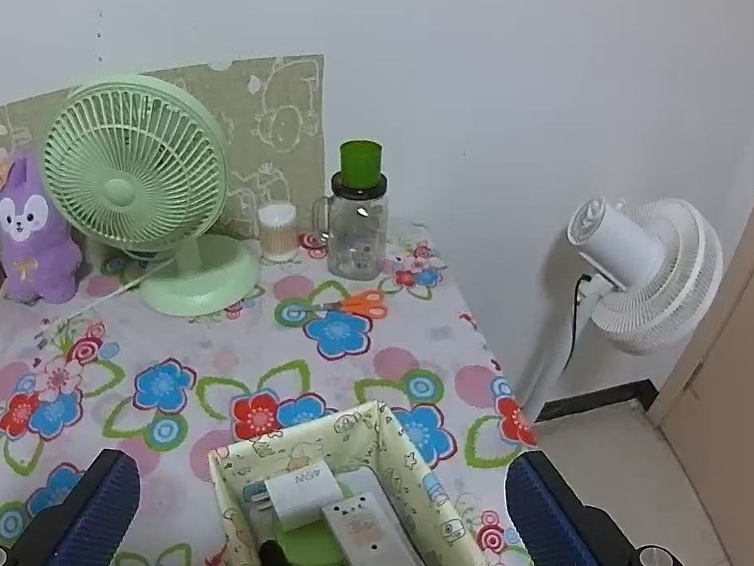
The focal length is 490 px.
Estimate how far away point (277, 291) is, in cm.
67.2
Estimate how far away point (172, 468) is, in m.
0.469
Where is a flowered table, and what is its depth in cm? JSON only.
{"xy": [199, 414], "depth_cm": 52.1}
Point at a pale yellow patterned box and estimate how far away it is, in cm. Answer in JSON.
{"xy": [474, 562], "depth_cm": 29.6}
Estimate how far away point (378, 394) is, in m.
0.535
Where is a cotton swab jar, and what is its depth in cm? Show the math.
Location: (278, 231)
Endpoints: (277, 202), (279, 261)
Size in the image = √((279 - 277)² + (261 - 202)²) = 59 px
Real size ≈ 8.8 cm
Depth = focal length × real size / size in the image = 490 × 8.8 / 59 = 73.1 cm
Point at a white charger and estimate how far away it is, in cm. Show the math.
Location: (300, 486)
Endpoints: (273, 507), (338, 481)
Size in the image = √((338 - 273)² + (507 - 481)²) = 70 px
Real size ≈ 5.7 cm
Depth = focal length × real size / size in the image = 490 × 5.7 / 70 = 39.9 cm
